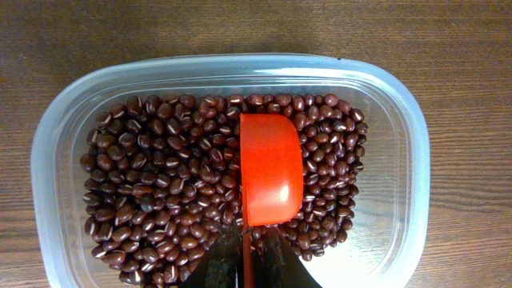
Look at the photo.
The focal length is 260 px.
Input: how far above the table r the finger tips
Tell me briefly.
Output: I'd estimate 86 mm.
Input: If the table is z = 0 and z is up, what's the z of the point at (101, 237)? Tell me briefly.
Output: Its height is 65 mm.
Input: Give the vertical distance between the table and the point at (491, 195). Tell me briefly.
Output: It's 0 mm up.
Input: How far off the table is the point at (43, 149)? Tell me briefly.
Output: It's 76 mm up.
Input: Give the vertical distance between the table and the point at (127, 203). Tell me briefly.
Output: Its height is 60 mm.
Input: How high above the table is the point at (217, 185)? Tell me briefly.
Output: It's 49 mm up.
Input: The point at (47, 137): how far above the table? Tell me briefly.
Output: It's 75 mm up.
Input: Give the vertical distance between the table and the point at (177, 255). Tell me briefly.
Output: Its height is 56 mm.
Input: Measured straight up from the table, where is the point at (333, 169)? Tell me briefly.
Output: It's 44 mm up.
